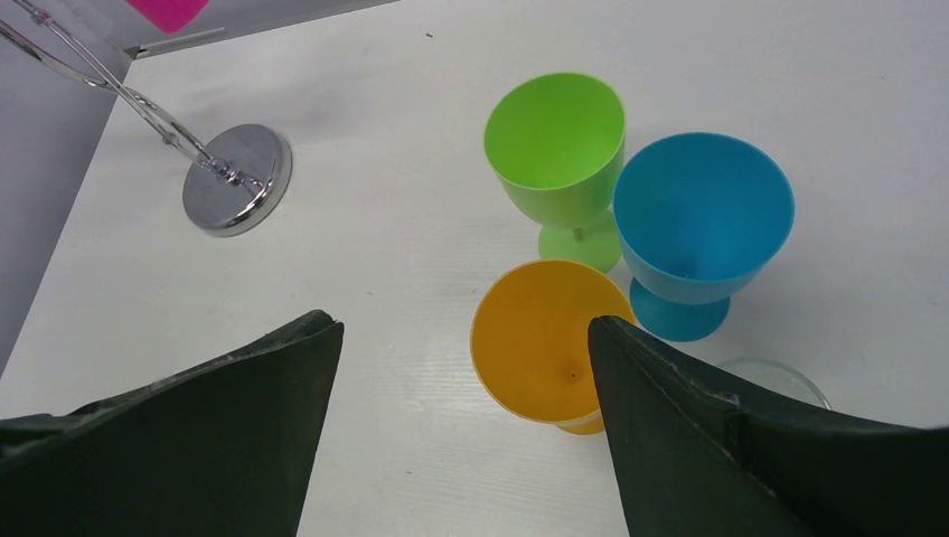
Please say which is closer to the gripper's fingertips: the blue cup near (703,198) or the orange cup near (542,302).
the orange cup
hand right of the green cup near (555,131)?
no
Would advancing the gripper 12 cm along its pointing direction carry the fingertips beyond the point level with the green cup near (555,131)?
no
